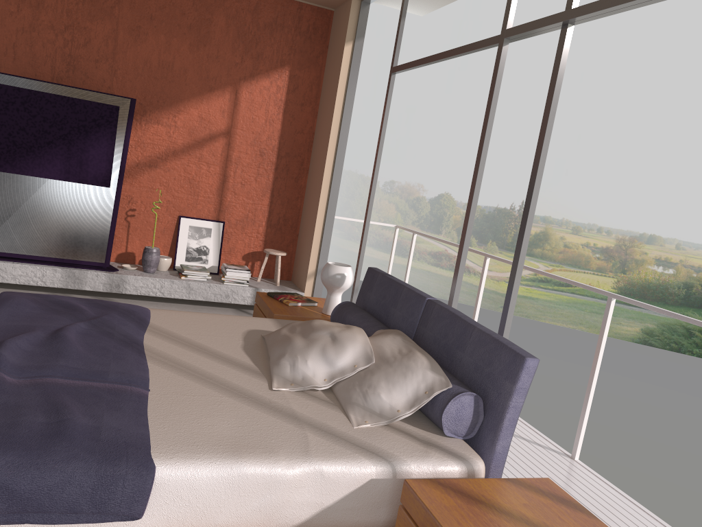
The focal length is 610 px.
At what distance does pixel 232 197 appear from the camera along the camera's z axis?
6307 mm

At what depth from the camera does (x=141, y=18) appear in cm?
573

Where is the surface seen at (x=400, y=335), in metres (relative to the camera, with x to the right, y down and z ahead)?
(0.23, 0.33, 2.81)

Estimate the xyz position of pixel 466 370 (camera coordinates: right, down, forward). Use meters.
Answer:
(0.48, 0.45, 2.53)

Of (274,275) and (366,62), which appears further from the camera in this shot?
(366,62)

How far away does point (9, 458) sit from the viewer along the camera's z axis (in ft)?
5.33

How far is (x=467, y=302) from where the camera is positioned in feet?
74.0

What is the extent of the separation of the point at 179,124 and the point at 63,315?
11.6ft

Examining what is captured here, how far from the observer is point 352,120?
2361 centimetres

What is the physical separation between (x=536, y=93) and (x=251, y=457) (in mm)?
21488

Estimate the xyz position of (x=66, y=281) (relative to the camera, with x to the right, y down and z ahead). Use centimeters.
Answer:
(-253, 16, 540)

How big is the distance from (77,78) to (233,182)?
1.71m

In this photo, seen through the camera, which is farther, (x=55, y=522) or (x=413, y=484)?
(x=413, y=484)

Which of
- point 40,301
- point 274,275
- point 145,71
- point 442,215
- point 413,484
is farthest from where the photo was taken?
point 442,215

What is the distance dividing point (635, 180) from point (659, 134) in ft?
5.37

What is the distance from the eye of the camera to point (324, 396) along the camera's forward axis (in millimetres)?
2514

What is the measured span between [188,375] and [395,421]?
2.84 feet

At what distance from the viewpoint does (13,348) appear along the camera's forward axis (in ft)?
7.56

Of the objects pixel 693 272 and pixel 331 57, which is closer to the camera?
pixel 331 57

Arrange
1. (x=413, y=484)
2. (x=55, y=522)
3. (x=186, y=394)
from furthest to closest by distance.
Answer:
(x=186, y=394) → (x=413, y=484) → (x=55, y=522)

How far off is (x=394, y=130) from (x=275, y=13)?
17.3 metres

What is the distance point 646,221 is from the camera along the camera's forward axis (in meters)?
20.3

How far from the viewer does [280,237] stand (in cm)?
655
